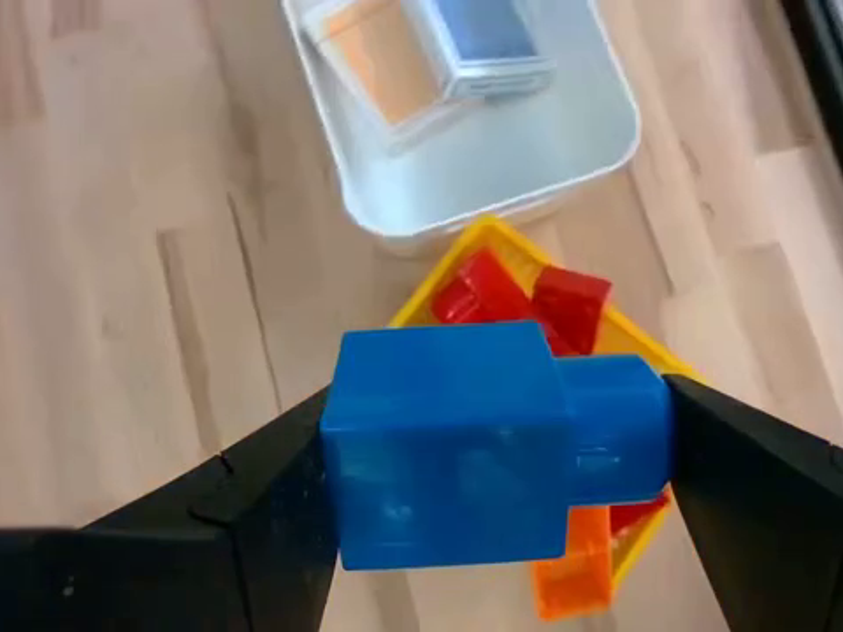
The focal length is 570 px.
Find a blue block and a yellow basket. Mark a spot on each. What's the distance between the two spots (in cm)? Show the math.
Blue block: pixel (473, 445), depth ≈ 8.5 cm
Yellow basket: pixel (620, 339), depth ≈ 27.2 cm
Offset in the image plane ≈ 7.4 cm
Depth offset = 27.2 - 8.5 = 18.7 cm
Distance = √(offset in the image plane² + depth offset²) = √(7.4² + 18.7²) = 20.1 cm
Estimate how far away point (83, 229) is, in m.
0.313
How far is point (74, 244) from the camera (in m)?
0.311
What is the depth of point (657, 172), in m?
0.341
